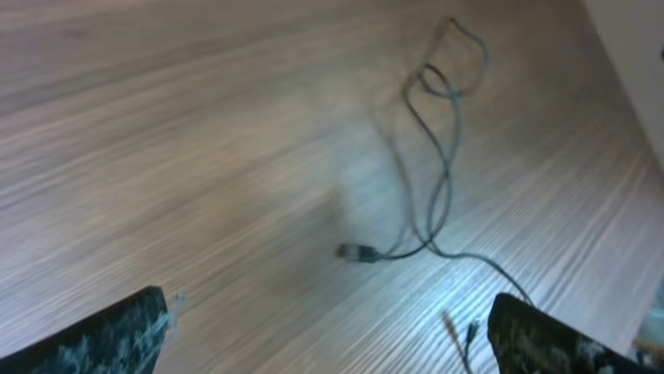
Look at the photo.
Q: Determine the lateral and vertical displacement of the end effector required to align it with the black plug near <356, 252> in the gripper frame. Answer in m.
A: right: 0.022, down: 0.113
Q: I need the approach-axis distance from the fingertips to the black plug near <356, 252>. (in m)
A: 0.175
